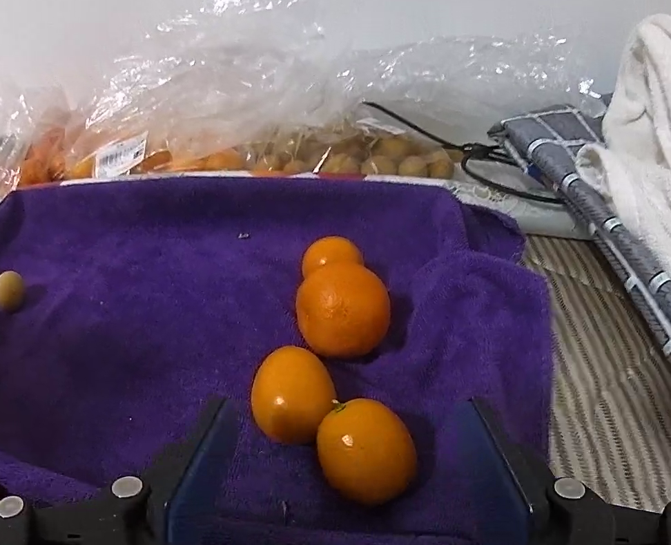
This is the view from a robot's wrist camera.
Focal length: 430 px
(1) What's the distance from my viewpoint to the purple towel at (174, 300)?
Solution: ~21.7 centimetres.
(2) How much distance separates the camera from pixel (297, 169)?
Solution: ~31.3 centimetres.
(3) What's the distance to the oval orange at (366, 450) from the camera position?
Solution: ~12.3 centimetres.
